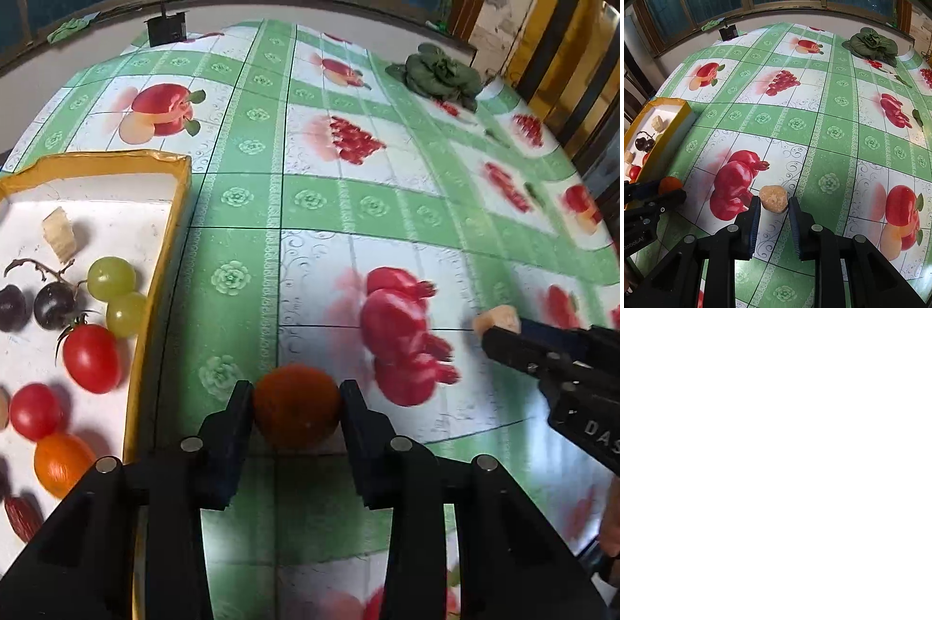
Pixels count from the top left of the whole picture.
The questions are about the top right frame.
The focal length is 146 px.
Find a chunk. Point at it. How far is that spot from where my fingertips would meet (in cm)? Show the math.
Where the fingertips would meet: at (774, 203), depth ≈ 12.9 cm
Chunk: at (774, 198), depth ≈ 11.5 cm
Ahead = object depth - fingertip depth = 11.5 - 12.9 = -1.4 cm
Right of the fingertips ≈ -0.1 cm
Down from the fingertips ≈ -0.8 cm
Straight-line distance = sqrt(ahead^2 + right^2 + down^2) = sqrt((-1.4)^2 + (-0.1)^2 + (-0.8)^2) = 1.6 cm
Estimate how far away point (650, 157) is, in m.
0.155
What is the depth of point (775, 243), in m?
0.127
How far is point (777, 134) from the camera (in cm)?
18.4
